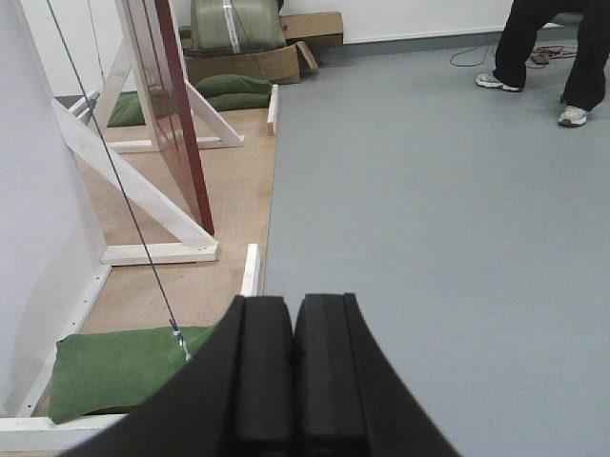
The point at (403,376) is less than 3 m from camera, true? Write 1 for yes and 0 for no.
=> 1
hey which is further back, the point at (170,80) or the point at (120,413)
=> The point at (170,80) is the farther one.
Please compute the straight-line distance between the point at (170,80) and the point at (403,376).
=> Somewhere around 1.09 m.
